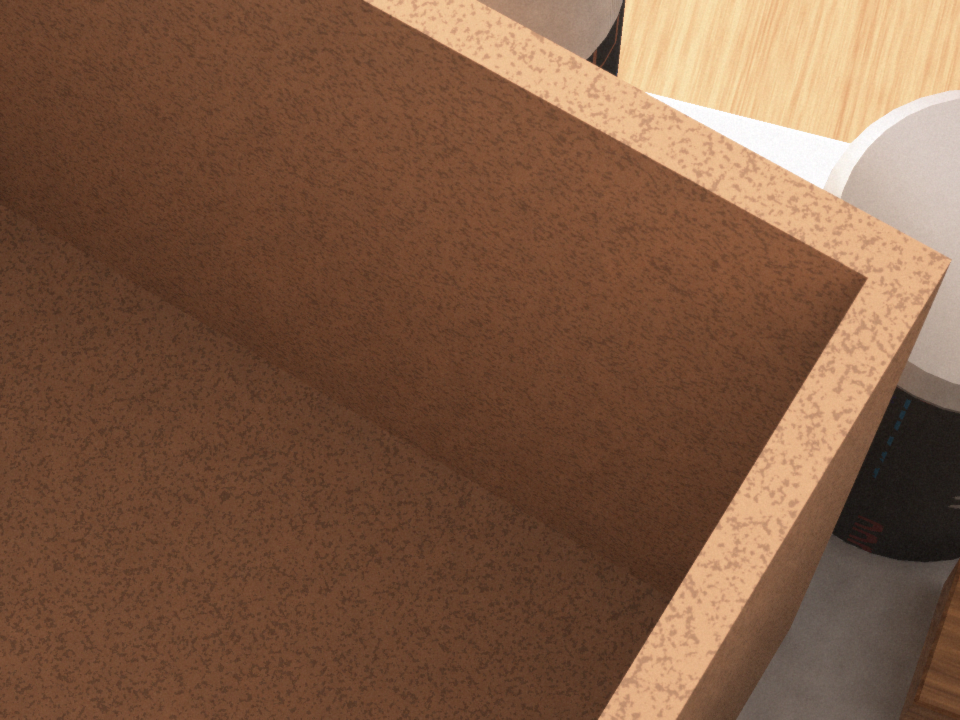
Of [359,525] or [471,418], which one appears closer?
[471,418]

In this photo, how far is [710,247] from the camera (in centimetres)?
41.4

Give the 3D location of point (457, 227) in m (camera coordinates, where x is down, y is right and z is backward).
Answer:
(-0.025, -0.004, -0.470)

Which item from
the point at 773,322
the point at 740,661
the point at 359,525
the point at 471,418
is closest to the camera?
the point at 773,322

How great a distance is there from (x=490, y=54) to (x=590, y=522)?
0.198 metres

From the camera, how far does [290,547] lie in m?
0.601

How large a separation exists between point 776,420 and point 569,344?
0.048m

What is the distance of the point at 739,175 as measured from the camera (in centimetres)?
39.7

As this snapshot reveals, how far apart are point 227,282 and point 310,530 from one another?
0.213 feet

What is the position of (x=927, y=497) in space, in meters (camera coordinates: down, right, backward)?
(0.030, 0.099, -0.553)

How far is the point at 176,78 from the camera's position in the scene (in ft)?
1.597

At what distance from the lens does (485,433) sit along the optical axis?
1.864 feet

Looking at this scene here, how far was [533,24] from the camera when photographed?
49.7cm

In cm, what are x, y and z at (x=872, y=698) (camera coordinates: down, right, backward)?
(8.0, 9.2, -59.0)

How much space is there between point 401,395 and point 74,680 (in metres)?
0.103

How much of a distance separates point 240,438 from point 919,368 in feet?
0.600

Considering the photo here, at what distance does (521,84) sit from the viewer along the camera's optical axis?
0.402 metres

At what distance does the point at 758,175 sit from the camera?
397 millimetres

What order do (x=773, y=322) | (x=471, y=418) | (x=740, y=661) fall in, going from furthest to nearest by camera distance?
1. (x=471, y=418)
2. (x=740, y=661)
3. (x=773, y=322)

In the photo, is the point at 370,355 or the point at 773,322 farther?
the point at 370,355

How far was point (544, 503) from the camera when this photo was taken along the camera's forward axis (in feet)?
1.931

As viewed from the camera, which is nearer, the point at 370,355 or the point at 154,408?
the point at 370,355

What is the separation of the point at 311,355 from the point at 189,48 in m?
0.137
